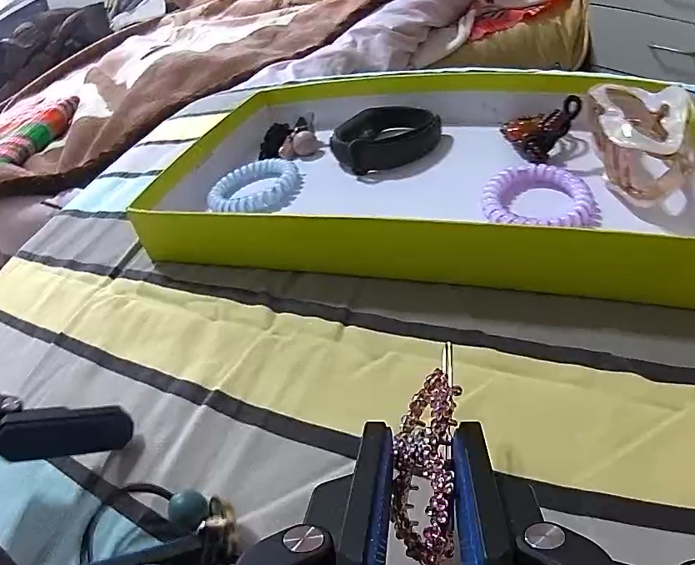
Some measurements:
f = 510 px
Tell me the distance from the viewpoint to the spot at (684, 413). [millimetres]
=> 130 mm or so.
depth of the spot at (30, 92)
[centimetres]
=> Looks like 152.7 cm.
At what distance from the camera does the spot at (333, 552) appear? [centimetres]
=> The spot at (333, 552) sits about 7.6 cm away.
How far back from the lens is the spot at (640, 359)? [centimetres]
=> Around 15.0 cm.
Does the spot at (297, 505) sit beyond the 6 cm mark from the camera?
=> yes
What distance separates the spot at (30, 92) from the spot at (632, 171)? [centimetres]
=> Close to 197.2 cm.
